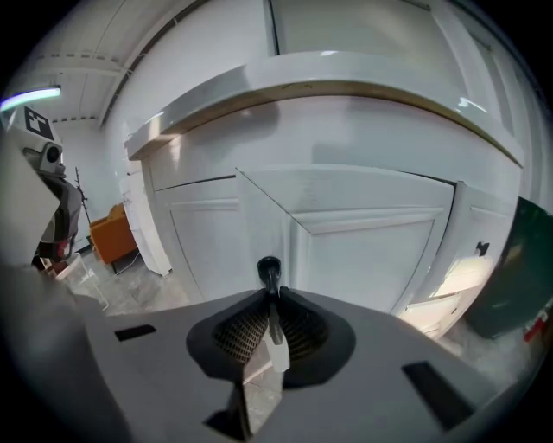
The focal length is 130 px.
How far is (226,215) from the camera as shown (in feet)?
0.653

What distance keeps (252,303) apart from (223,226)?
15.5 cm

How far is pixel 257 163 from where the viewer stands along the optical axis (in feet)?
0.514

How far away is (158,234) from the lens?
29.1 cm

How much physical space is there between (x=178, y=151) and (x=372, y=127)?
0.289 metres

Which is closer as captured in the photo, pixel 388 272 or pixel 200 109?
pixel 200 109

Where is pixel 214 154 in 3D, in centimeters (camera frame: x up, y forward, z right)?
(9.8, 16.6, -9.0)

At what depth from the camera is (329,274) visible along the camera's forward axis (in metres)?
0.186

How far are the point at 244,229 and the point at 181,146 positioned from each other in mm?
180

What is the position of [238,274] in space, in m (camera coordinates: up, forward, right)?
(-0.104, 0.243, -0.077)

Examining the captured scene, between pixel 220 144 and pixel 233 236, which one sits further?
pixel 233 236

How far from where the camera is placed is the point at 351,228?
0.152m

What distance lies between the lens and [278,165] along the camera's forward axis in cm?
15.0

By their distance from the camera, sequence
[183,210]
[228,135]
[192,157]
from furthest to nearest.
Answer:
[183,210], [192,157], [228,135]

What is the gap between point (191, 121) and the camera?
139 mm

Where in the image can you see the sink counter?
(346, 82)

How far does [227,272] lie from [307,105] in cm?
30.0

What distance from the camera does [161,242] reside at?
30.3 centimetres
